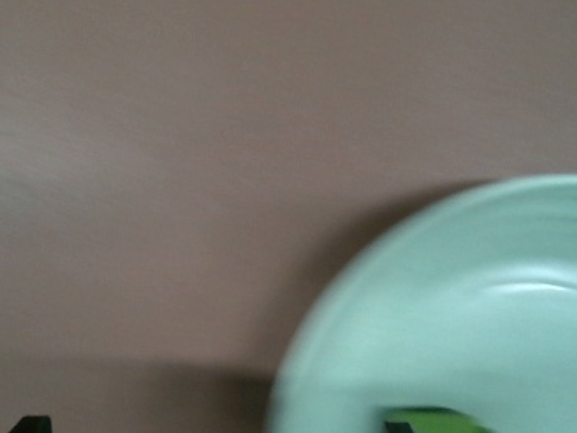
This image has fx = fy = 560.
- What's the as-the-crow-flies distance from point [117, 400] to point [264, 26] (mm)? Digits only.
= 153
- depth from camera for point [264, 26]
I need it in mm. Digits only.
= 211
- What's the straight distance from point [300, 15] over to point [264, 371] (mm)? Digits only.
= 135
